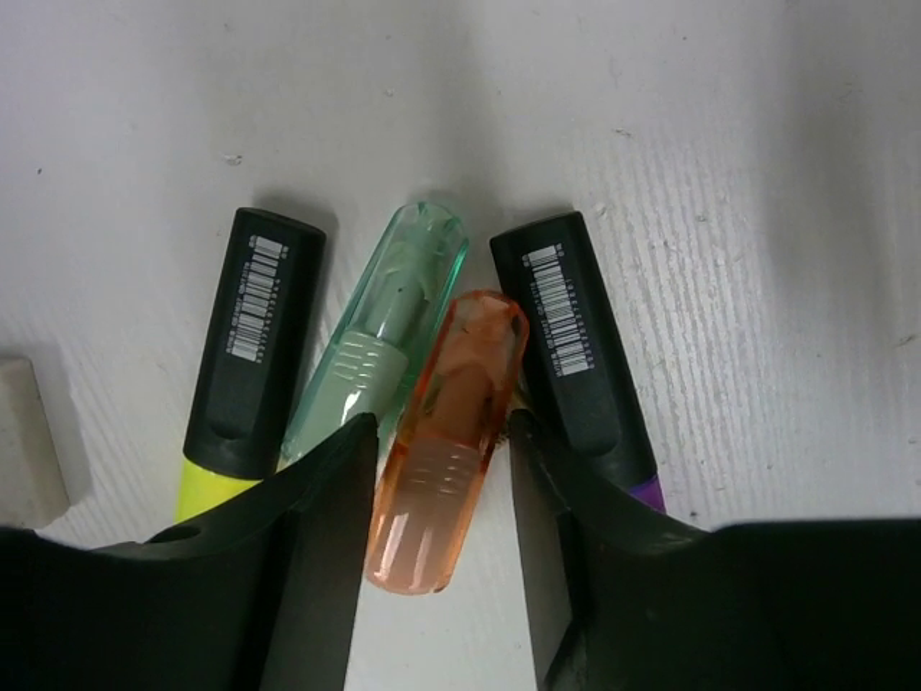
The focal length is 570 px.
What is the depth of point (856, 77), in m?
0.129
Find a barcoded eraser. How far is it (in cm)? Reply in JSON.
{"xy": [33, 493], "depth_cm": 17.4}
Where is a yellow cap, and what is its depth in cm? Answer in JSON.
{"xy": [206, 490], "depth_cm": 16.1}
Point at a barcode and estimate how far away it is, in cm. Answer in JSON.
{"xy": [557, 308], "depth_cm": 14.0}
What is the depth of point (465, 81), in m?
0.137
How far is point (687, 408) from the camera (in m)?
0.158
